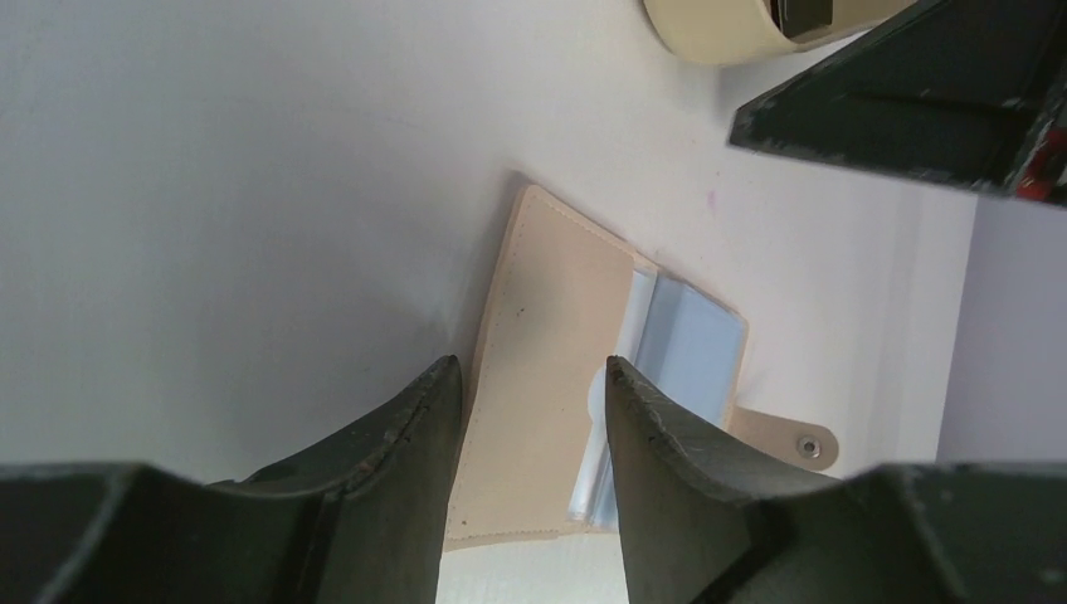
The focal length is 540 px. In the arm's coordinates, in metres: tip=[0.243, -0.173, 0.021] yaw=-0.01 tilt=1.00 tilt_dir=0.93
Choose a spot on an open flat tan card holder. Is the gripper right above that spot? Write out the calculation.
Open flat tan card holder: at (554, 327)
Spot straight below the gripper: (489, 357)
Error right in the picture ~ 0.027 m
Error up in the picture ~ 0.005 m
Picture right, in the arm's axes = (cos(yaw), sin(yaw)) = (cos(-0.01), sin(-0.01)) = (1.000, -0.010)
Picture up, in the arm's axes = (-sin(yaw), cos(yaw)) = (0.010, 1.000)
Move = error right * picture right + error up * picture up = 0.027 * (1.000, -0.010) + 0.005 * (0.010, 1.000) = (0.027, 0.005) m
New position = tip + move = (0.243, -0.173) + (0.027, 0.005) = (0.270, -0.168) m
Length of the move = sqrt(0.027**2 + 0.005**2) = 0.027 m
Lined up (within 0.02 m)? 0.027 >= 0.02, so no
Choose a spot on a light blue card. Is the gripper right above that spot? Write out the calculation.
Light blue card: at (686, 346)
Spot straight below the gripper: (489, 357)
Error right in the picture ~ 0.108 m
Error up in the picture ~ -0.013 m (measured in the arm's xy plane; from this camera angle, the point appears above the landing spot)
Picture right, in the arm's axes = (cos(yaw), sin(yaw)) = (cos(-0.01), sin(-0.01)) = (1.000, -0.010)
Picture up, in the arm's axes = (-sin(yaw), cos(yaw)) = (0.010, 1.000)
Move = error right * picture right + error up * picture up = 0.108 * (1.000, -0.010) + (-0.013) * (0.010, 1.000) = (0.108, -0.014) m
New position = tip + move = (0.243, -0.173) + (0.108, -0.014) = (0.351, -0.187) m
Length of the move = sqrt(0.108**2 + (-0.014)**2) = 0.109 m
Lined up (within 0.02 m)? 0.109 >= 0.02, so no
